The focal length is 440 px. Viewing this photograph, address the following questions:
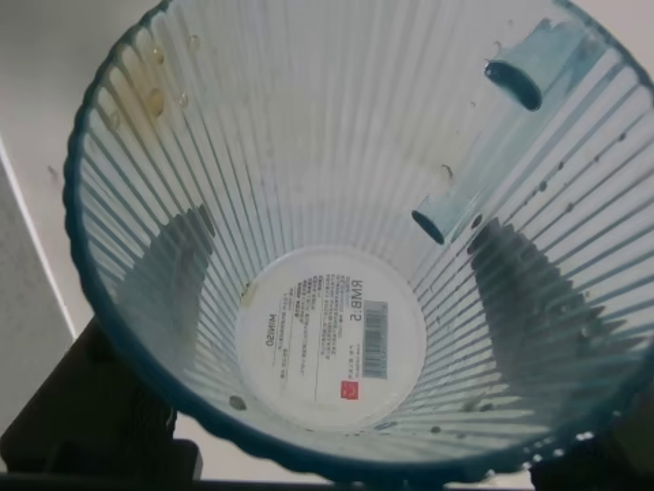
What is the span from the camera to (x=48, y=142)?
29.9cm

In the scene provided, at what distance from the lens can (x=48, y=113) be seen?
283mm

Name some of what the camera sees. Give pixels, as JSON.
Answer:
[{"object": "ribbed blue-grey cup", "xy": [386, 177]}]

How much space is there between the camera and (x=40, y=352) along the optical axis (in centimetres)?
41.4

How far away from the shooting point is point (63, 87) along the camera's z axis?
26.8 centimetres

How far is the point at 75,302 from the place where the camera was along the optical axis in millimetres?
432

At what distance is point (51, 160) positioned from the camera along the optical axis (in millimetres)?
309

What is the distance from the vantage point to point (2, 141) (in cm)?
30.1
